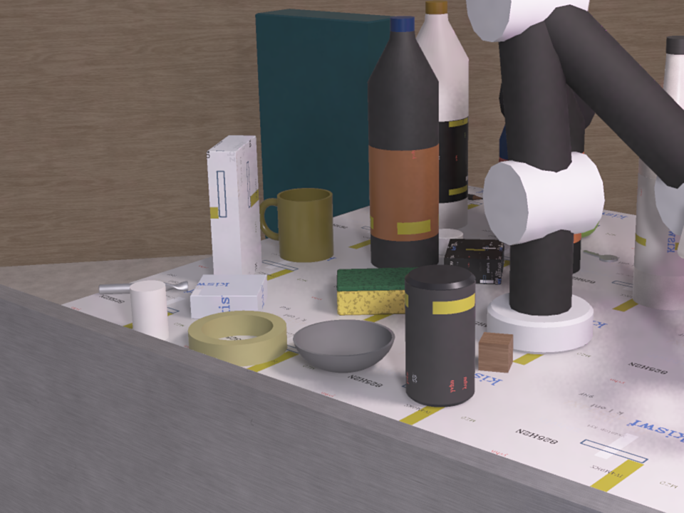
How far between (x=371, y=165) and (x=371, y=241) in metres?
0.100

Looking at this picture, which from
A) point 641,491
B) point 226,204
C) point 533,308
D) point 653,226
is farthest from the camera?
point 226,204

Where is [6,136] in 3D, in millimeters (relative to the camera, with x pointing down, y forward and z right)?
(-443, 4547, -1236)

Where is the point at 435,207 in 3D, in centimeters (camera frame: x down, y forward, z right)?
(-6.1, 154.9, 11.8)

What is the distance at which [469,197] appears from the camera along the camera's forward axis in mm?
1871

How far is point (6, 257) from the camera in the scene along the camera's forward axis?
4680 mm

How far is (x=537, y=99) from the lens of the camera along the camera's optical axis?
1.233 m

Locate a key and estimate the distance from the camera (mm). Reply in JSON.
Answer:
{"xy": [603, 257], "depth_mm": 1576}

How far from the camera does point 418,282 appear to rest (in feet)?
3.702

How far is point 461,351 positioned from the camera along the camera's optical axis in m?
1.141

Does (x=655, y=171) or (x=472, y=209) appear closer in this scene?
(x=655, y=171)

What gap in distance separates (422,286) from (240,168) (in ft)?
1.396

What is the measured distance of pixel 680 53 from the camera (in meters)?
1.330

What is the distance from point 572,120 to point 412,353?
17.87 inches

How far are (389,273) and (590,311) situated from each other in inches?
9.79

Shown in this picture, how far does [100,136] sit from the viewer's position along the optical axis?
458.8 cm

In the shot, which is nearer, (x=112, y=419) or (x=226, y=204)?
(x=112, y=419)

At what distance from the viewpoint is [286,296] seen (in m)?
1.473

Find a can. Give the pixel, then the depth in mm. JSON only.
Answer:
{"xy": [439, 335], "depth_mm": 1131}
